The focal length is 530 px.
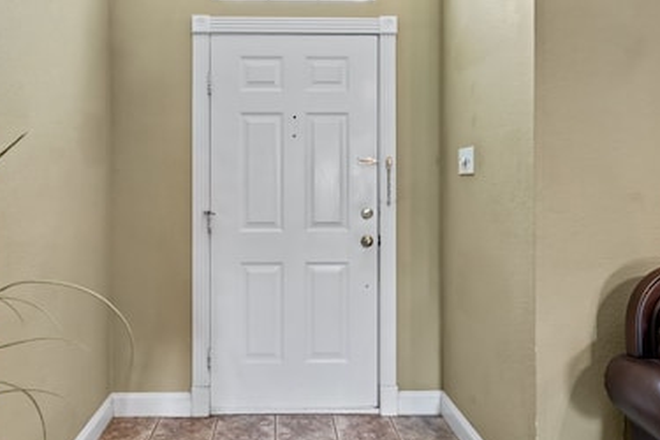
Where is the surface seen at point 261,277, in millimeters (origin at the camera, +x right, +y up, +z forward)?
(-371, -299, 2831)

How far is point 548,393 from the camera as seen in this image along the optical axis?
191cm

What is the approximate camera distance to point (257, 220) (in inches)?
111

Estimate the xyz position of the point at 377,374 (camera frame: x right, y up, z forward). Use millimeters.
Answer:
(241, -807, 2895)

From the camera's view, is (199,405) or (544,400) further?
(199,405)

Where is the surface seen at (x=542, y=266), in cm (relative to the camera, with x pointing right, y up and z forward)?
(71, -15, 188)

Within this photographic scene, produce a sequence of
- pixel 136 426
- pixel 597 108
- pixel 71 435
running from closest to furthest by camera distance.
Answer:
1. pixel 597 108
2. pixel 71 435
3. pixel 136 426

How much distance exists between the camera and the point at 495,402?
7.37 feet

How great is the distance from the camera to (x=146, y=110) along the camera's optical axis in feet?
8.96

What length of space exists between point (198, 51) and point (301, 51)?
55 cm

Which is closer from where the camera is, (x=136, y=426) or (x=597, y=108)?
(x=597, y=108)

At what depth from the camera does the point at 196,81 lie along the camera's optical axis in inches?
107

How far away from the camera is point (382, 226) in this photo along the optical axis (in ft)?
9.38

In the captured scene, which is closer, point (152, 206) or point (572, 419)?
point (572, 419)

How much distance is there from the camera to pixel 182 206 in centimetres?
278

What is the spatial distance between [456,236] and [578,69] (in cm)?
103

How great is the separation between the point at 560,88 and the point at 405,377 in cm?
169

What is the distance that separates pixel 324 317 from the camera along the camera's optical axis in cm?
287

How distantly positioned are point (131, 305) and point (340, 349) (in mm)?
1128

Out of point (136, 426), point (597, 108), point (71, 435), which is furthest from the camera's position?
point (136, 426)

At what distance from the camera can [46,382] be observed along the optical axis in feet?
6.32

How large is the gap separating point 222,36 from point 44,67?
1.04m

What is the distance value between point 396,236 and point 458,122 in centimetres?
67
